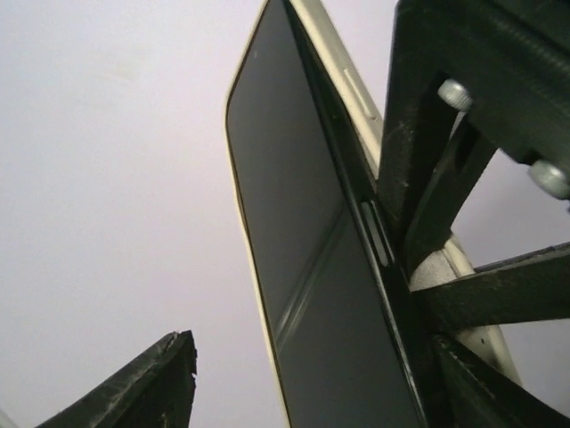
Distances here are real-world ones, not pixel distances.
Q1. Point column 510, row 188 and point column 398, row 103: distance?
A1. Roughly 39.4 cm.

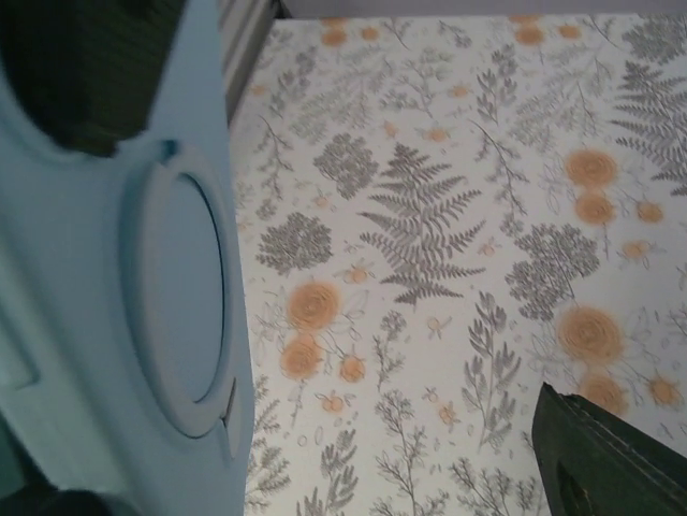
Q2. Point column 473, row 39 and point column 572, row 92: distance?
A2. Roughly 11.9 cm.

